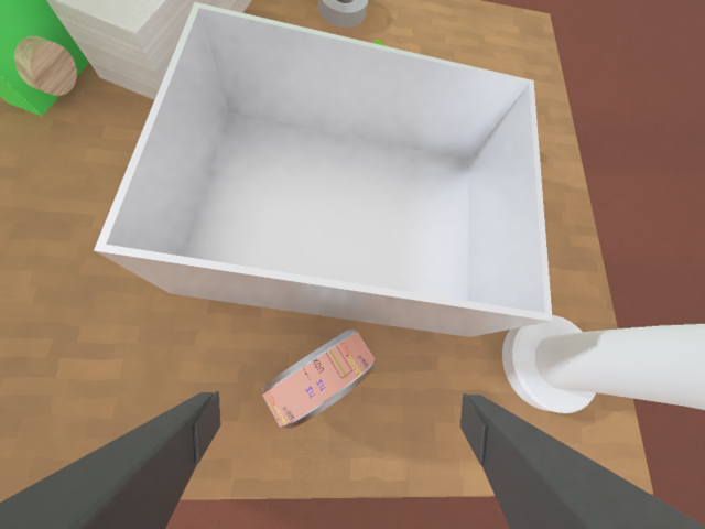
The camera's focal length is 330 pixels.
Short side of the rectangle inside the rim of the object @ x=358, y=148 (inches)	7.9
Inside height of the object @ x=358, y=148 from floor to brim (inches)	4.3
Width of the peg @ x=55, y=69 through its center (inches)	1.8
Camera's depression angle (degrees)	70
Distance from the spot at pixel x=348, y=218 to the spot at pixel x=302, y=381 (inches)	7.1
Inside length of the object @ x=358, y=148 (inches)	10.9
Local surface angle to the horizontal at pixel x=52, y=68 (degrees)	90
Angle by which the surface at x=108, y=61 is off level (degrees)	90
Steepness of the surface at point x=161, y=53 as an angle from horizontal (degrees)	90
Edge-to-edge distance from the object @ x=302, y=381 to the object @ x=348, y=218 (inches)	0.6
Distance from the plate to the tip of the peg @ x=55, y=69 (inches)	0.6
